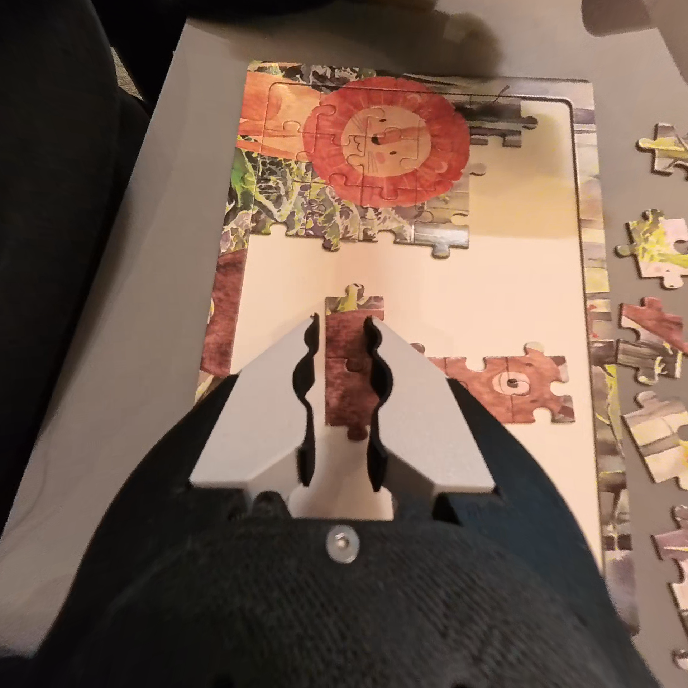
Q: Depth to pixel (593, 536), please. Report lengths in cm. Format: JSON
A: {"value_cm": 13.8}
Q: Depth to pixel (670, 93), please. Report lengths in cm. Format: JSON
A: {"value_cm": 18.1}
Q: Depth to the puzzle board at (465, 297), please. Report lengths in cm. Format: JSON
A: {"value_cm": 15.9}
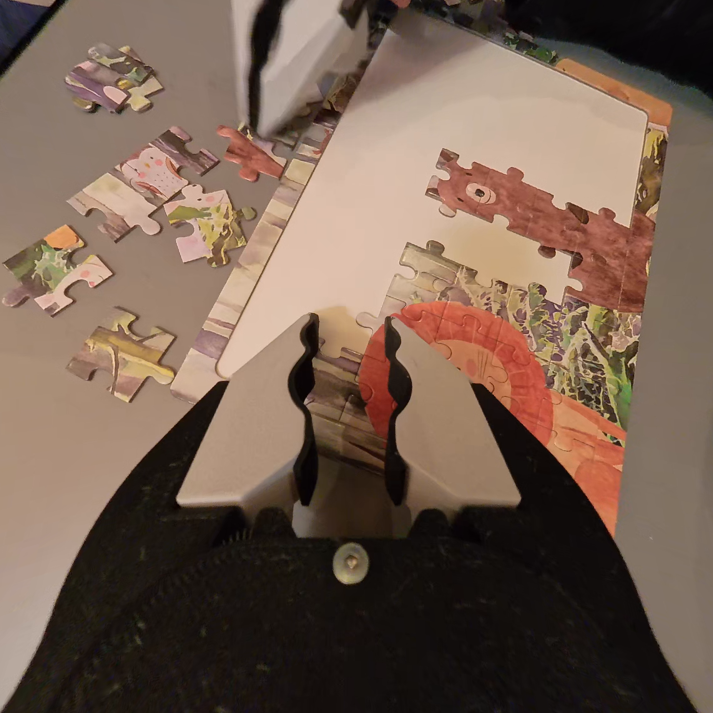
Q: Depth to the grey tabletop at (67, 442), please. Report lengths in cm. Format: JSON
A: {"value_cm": 12.9}
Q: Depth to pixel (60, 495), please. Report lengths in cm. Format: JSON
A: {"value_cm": 12.5}
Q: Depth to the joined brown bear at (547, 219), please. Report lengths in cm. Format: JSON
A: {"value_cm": 18.4}
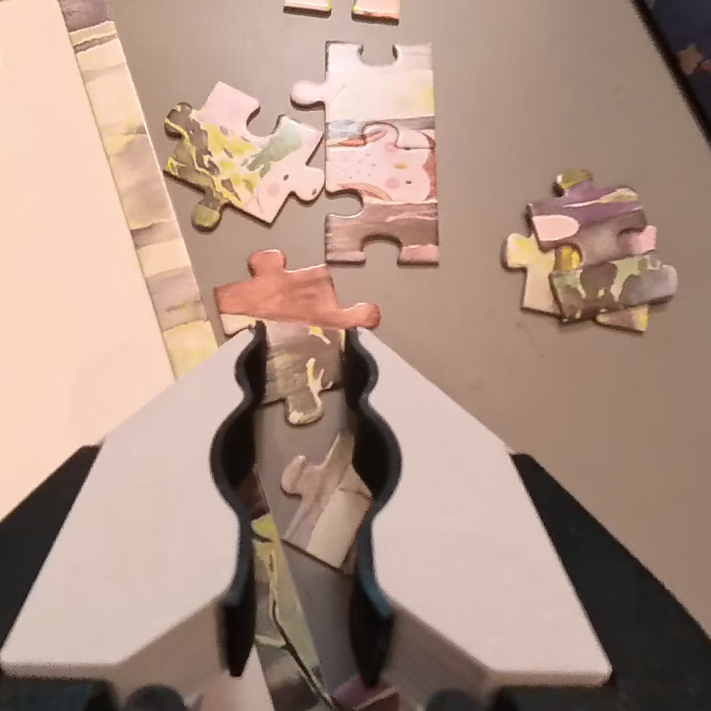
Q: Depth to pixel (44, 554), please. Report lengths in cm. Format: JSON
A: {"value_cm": 7.1}
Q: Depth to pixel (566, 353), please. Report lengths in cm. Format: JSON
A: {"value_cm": 16.4}
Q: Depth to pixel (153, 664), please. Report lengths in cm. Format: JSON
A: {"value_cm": 6.1}
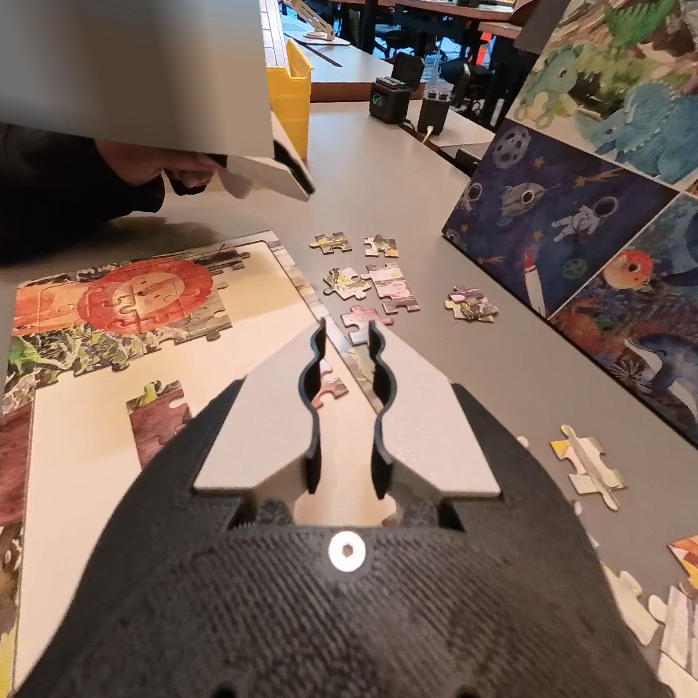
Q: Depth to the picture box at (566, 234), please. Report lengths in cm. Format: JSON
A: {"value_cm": 23.7}
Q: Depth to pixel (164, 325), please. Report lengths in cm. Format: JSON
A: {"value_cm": 22.8}
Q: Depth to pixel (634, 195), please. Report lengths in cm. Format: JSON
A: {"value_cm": 20.2}
